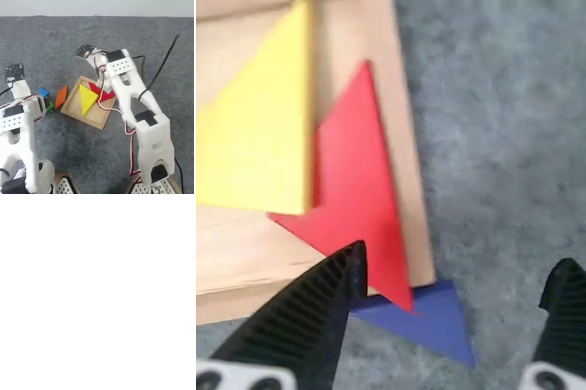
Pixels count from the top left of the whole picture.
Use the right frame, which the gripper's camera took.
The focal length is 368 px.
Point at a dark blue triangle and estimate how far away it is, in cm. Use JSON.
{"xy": [429, 321], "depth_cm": 16.9}
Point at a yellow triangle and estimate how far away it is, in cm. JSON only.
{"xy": [250, 138], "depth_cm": 13.9}
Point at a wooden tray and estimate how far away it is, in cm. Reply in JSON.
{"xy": [403, 90], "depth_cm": 13.6}
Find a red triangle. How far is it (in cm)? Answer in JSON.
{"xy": [351, 187], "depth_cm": 14.6}
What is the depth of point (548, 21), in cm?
14.0
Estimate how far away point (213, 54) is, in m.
0.135
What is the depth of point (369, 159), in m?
0.142
